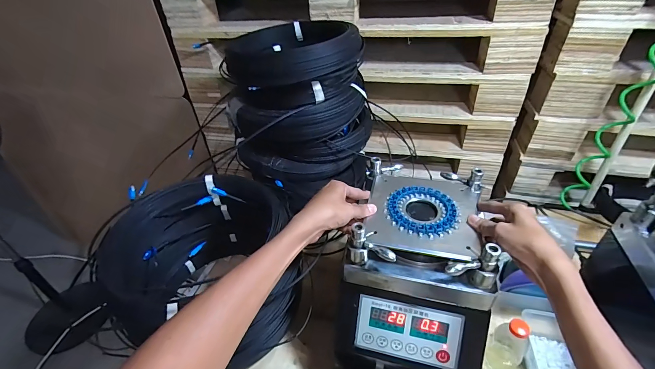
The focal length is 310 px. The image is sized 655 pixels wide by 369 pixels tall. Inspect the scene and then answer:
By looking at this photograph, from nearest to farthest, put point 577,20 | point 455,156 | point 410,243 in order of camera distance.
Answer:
point 410,243
point 577,20
point 455,156

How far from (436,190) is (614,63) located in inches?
24.78

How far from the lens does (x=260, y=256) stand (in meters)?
0.349

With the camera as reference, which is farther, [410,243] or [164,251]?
[164,251]

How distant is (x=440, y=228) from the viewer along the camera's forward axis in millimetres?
458

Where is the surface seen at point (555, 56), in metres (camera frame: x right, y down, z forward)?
(0.586, -0.330, 0.793)

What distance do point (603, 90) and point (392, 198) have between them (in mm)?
695

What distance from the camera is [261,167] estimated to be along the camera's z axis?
0.734m

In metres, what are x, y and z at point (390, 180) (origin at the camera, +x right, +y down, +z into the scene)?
(0.118, -0.008, 0.574)

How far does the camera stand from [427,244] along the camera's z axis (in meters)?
0.445

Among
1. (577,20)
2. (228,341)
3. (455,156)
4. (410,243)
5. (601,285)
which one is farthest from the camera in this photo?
(455,156)

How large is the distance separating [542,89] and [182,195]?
3.087 feet

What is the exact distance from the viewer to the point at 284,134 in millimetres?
677

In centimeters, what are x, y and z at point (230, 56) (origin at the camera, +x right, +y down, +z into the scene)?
(-21.9, -28.9, 69.5)

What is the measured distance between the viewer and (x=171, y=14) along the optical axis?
98.6 centimetres

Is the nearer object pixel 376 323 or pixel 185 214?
pixel 376 323

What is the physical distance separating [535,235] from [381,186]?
0.808ft

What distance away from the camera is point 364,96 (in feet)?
2.452

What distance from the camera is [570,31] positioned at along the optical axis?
2.429 feet

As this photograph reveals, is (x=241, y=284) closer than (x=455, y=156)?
Yes

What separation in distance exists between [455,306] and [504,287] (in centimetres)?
23.0

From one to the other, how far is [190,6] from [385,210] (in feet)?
2.965

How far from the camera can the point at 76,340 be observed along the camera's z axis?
1.477 m
